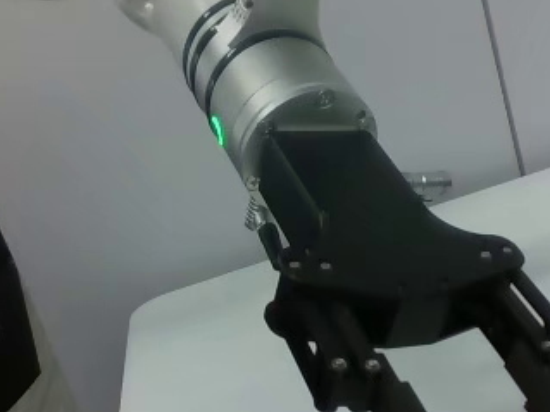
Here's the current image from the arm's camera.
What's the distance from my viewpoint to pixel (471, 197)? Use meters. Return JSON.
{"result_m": 0.767}
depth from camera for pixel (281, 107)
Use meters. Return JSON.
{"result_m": 0.415}
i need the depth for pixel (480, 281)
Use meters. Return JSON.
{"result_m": 0.365}
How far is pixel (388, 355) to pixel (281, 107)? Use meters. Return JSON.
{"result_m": 0.215}
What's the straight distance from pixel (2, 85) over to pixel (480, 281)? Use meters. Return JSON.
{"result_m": 0.489}
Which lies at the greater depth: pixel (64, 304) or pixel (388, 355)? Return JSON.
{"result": "pixel (64, 304)"}
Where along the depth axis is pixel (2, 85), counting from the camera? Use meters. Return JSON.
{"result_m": 0.759}
